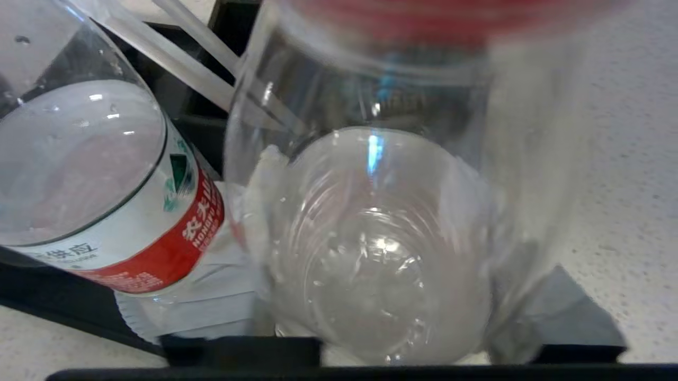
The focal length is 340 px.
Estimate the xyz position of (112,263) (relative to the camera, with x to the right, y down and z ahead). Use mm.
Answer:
(-83, 27, 124)

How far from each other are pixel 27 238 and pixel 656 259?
0.294 meters

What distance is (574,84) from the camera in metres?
0.244

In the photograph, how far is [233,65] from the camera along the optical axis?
0.669 ft

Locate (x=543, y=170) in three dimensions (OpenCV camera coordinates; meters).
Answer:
(0.127, -0.012, 0.211)

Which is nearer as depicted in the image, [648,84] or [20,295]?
[20,295]

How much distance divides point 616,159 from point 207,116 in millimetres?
261

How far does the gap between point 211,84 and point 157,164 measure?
3.15 inches

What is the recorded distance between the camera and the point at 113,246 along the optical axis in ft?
0.392

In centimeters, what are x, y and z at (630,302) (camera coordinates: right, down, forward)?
(16.0, 6.2, 18.5)

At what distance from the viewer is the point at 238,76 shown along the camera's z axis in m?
0.205

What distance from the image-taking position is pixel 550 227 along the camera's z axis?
0.654ft

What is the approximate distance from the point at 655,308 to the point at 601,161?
92 mm

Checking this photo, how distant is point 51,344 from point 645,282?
0.318 metres

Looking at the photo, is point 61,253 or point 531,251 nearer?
point 61,253

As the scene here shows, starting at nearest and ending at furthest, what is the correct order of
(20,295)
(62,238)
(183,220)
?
1. (62,238)
2. (183,220)
3. (20,295)

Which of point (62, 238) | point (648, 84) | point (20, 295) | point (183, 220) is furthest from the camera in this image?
point (648, 84)

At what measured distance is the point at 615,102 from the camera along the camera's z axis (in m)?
0.239

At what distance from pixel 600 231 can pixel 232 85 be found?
236 mm

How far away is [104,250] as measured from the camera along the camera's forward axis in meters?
0.118

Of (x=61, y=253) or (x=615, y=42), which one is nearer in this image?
(x=61, y=253)

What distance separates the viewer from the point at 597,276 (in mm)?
192

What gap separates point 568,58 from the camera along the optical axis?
25.2cm
